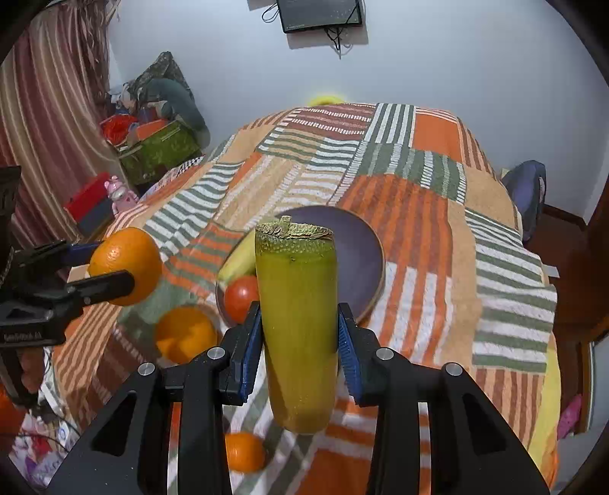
The camera is separated from the purple plate at pixel (357,243) by 10.0 inches.
Comparing the tomato at pixel (241,297) with the orange at pixel (125,262), the nearer to the camera is the orange.
The distance between the lens and point (358,128) is 18.4 inches.
Of the green box at pixel (160,148) and point (274,132), the camera is closer to point (274,132).
The distance separating the small mandarin at pixel (245,451) and point (141,265) is roughly 6.1 inches.
Measured point to point, the tomato at pixel (241,297) and point (303,66) are 50.6 inches apart.
Of the yellow-green banana at pixel (240,260) and the small mandarin at pixel (245,451), the more distant from the viewpoint is the yellow-green banana.
